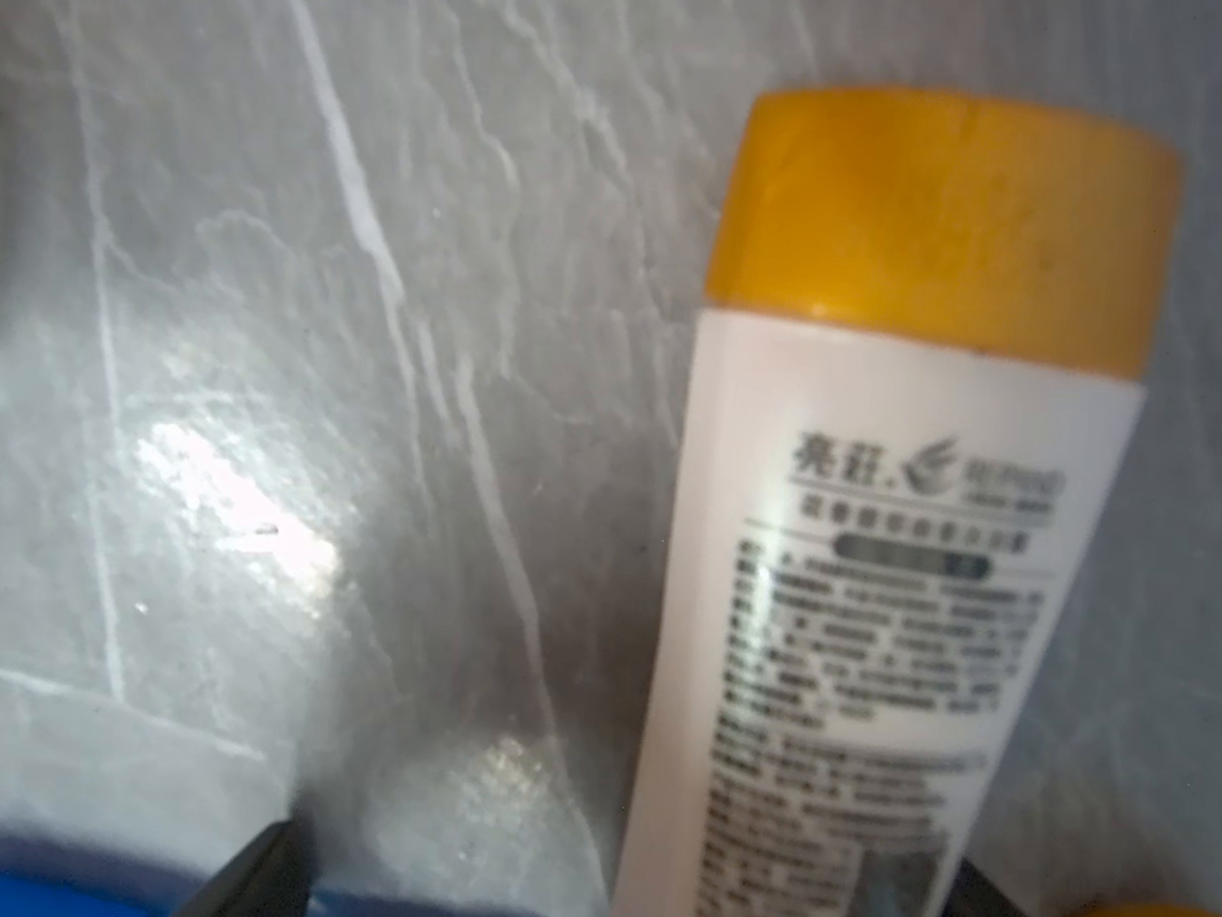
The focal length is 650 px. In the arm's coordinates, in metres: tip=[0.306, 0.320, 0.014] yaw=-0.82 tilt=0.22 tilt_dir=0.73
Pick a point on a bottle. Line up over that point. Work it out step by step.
Bottle: pixel (851, 468)
Spot straight below the gripper: (598, 848)
Offset right in the image ≈ 0.022 m
Offset up in the image ≈ 0.060 m
Image right, in the arm's axes = (cos(yaw), sin(yaw)) = (cos(-0.82), sin(-0.82)) = (0.682, -0.731)
Image up, in the arm's axes = (-sin(yaw), cos(yaw)) = (0.731, 0.682)
Move = offset right · image right + offset up · image up = 0.022 · (0.682, -0.731) + 0.060 · (0.731, 0.682) = (0.059, 0.025) m
New position = tip + move = (0.306, 0.320) + (0.059, 0.025) = (0.365, 0.345) m
Distance to move = √(0.059² + 0.025²) = 0.064 m
Lined up before the move (within 0.02 m)? 0.064 ≥ 0.02, so no
